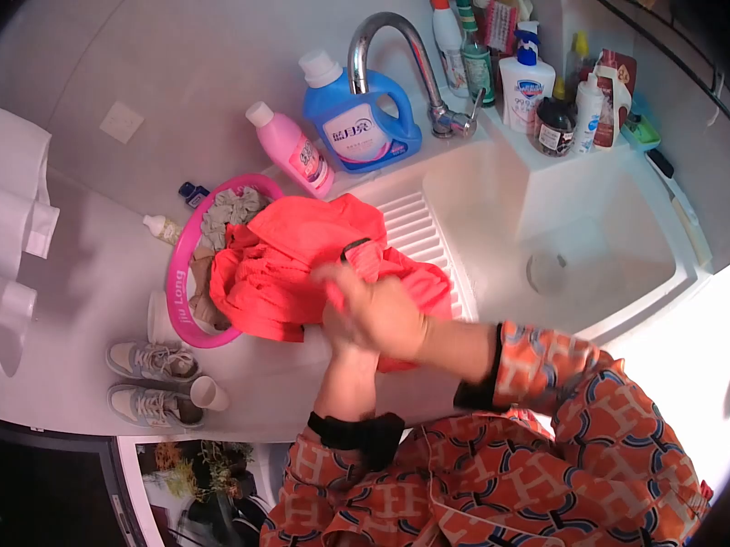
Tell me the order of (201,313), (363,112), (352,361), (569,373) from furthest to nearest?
1. (201,313)
2. (363,112)
3. (352,361)
4. (569,373)

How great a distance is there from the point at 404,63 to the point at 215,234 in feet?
1.803

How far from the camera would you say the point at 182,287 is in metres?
0.538

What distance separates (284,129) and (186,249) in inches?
14.52

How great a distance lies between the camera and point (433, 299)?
338 millimetres

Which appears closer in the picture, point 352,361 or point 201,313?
point 352,361

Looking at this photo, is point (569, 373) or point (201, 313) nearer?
point (569, 373)

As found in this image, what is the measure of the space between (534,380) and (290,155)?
0.485m

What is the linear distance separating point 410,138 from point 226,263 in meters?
0.433

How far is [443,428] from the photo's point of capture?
0.299m

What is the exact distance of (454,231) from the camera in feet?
1.964

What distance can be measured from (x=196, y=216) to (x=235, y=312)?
0.327 meters

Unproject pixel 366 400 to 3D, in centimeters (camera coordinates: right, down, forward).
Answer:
(0.3, 14.8, 30.2)

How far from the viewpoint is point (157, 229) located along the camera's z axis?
23.57 inches

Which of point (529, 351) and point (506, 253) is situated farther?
point (506, 253)

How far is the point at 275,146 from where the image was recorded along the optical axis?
422 millimetres

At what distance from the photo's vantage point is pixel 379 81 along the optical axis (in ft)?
1.246

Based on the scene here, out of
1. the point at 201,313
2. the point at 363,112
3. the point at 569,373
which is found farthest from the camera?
the point at 201,313

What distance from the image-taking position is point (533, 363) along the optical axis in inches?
8.66

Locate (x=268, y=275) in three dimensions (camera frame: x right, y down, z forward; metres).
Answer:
(-0.140, 0.002, 0.391)

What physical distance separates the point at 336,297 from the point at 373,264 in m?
0.103

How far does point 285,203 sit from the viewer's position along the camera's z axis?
1.435 feet

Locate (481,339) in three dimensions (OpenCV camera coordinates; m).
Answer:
(0.114, 0.063, 0.251)
